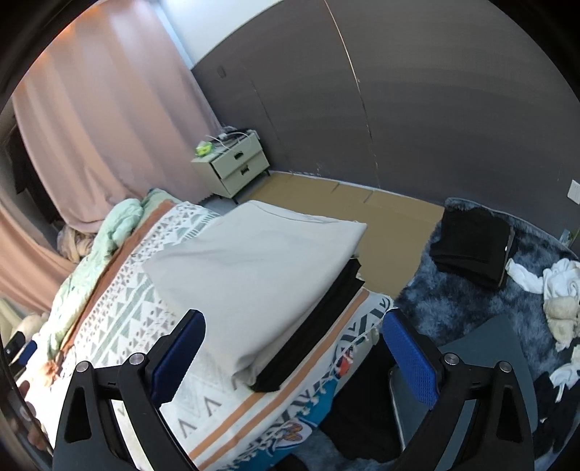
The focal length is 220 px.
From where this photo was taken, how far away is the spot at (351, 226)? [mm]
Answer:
About 380 millimeters.
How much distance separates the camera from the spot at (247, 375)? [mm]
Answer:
About 248 millimeters.
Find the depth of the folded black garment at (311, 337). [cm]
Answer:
About 33.4 centimeters.
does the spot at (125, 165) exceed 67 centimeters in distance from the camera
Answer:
Yep.
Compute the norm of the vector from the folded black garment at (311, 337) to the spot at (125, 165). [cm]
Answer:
About 173.6 centimeters.
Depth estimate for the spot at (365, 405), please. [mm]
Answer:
About 502 millimeters.
